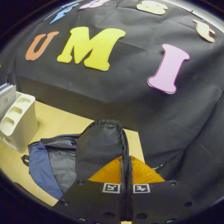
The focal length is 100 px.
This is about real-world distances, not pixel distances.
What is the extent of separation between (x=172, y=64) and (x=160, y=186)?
1.853 ft

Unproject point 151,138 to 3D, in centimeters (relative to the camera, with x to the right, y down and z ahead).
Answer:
(27.9, 21.1, 67.6)

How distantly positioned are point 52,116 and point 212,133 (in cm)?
108.2

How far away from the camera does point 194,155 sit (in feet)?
1.638

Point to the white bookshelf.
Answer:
(17, 124)

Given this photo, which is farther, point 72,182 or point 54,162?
point 54,162

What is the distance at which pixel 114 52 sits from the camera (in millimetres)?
454

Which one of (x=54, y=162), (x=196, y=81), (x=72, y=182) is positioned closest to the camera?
(x=72, y=182)

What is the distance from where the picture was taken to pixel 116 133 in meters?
0.167

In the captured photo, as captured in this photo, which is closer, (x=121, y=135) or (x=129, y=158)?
(x=129, y=158)

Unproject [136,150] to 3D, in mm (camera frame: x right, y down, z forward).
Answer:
(144, 256, 559)

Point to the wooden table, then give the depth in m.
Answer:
(52, 120), 0.577 m

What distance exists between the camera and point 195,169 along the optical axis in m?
0.430

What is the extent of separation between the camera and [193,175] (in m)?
0.416

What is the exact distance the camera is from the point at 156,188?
2.01 inches

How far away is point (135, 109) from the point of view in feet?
1.956

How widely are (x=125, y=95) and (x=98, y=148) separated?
44.4 cm

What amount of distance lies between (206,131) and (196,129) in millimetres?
87

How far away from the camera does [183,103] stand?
507mm

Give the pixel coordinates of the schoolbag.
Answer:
[52, 161]
